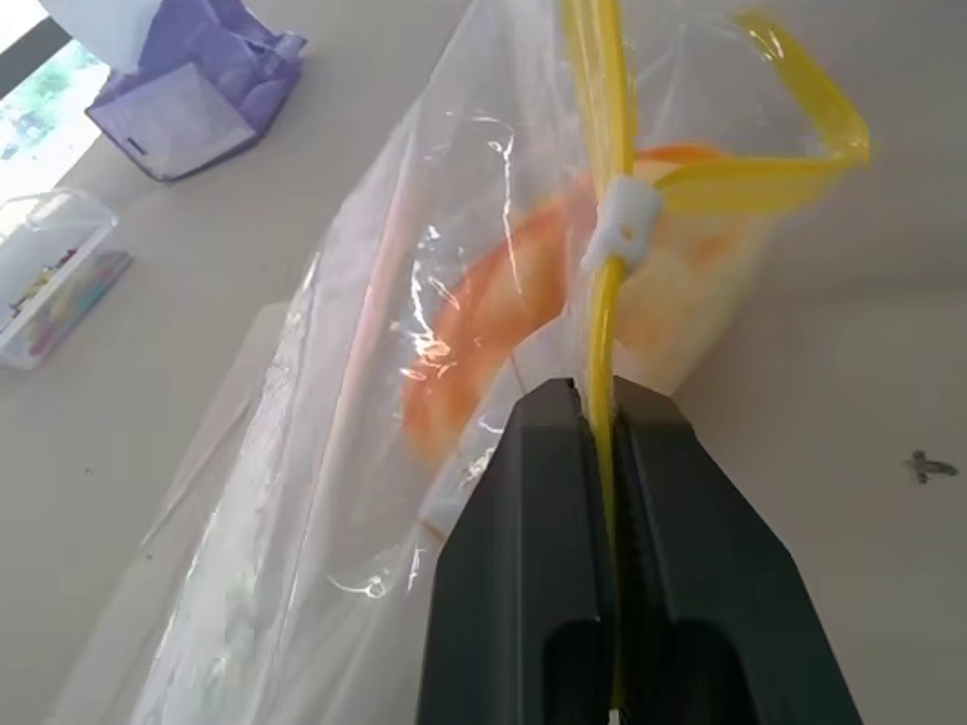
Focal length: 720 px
> Give the true size of the purple tissue box at (207, 93) along its longest axis. Answer in a sentence.
In the real world, the longest dimension of the purple tissue box at (207, 93) is about 12 cm.
